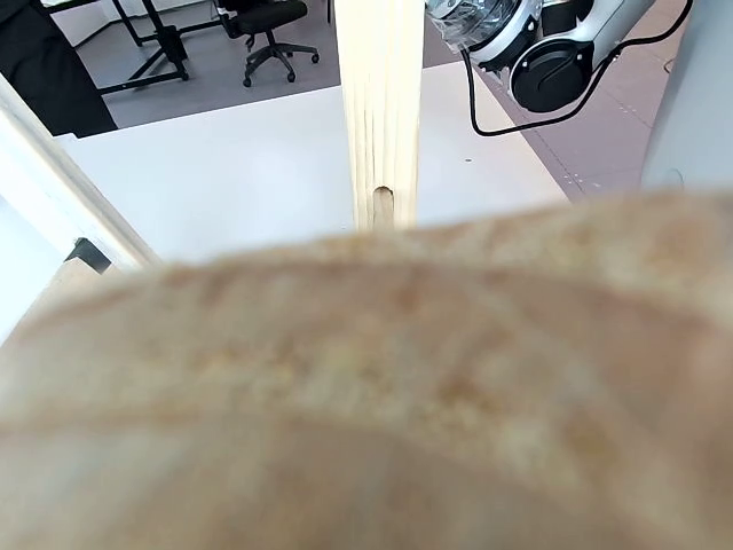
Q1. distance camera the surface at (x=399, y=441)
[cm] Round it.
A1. The camera is separated from the surface at (x=399, y=441) by 7 cm.

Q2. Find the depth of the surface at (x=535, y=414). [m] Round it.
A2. The z-distance from the camera to the surface at (x=535, y=414) is 0.07 m.

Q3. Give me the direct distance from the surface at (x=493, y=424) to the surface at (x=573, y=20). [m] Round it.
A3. Taking depth into account, the surface at (x=493, y=424) and the surface at (x=573, y=20) are 0.36 m apart.

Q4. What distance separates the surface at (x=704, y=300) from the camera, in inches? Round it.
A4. Measured from the camera, the surface at (x=704, y=300) is 4 in away.

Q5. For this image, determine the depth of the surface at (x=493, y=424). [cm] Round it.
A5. Relative to the camera, the surface at (x=493, y=424) sits at a depth of 7 cm.

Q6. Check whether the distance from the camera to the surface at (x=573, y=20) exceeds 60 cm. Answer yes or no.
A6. No.

